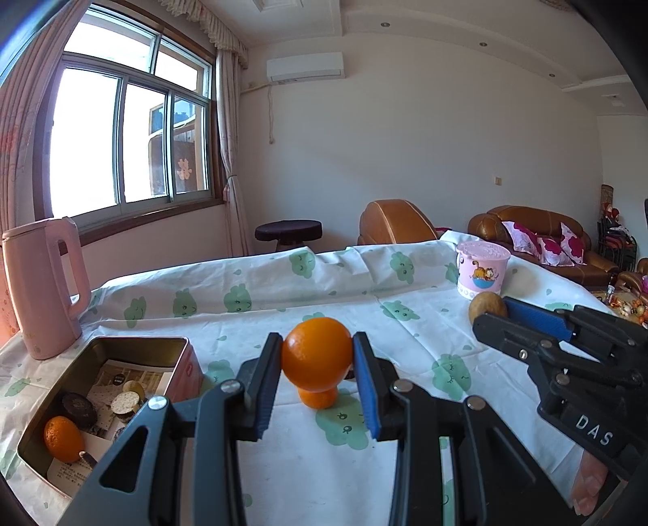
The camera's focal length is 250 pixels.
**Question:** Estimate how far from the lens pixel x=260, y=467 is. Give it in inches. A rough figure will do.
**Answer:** About 5 inches

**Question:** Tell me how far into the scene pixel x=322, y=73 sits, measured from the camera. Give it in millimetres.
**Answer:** About 1867 millimetres

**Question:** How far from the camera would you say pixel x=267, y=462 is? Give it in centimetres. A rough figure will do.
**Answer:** About 14 centimetres

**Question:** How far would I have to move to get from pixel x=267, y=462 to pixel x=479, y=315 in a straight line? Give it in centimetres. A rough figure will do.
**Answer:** About 17 centimetres

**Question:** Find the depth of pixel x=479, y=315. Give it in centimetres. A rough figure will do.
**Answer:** About 12 centimetres

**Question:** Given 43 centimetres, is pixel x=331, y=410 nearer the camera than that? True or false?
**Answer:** True

